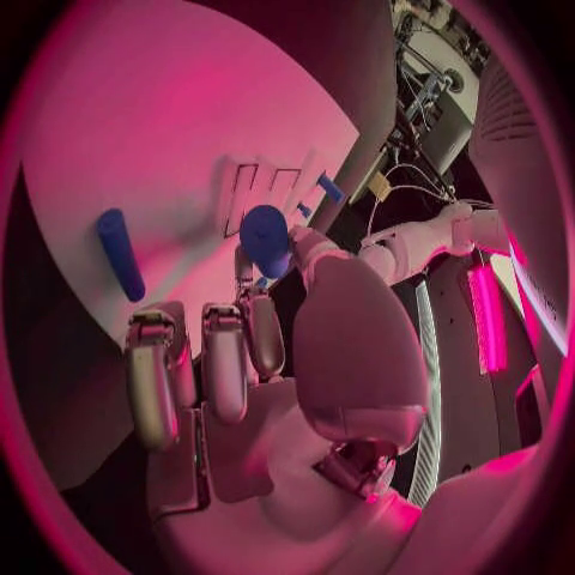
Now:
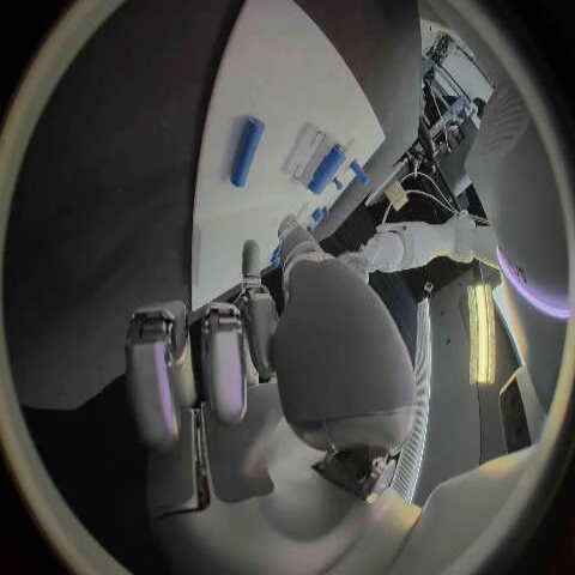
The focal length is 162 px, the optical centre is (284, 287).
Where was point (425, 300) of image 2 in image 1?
[423, 283]
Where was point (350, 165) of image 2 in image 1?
[318, 182]
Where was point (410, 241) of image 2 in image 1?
[401, 249]
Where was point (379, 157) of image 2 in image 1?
[354, 158]
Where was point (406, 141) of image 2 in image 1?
[384, 132]
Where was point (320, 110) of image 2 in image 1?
[242, 130]
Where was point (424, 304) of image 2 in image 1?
[422, 288]
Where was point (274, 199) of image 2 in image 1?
[218, 263]
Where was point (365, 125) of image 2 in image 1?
[329, 126]
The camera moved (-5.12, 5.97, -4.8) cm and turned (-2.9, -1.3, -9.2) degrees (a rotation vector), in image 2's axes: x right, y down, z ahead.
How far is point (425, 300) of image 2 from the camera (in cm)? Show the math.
Match in image 1: (423, 283)
Lens distortion: too large to triangulate
Estimated depth ≈ 229.7 cm
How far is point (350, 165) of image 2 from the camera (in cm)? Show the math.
Match in image 1: (318, 182)
Lens distortion: too large to triangulate
Estimated depth ≈ 26.9 cm
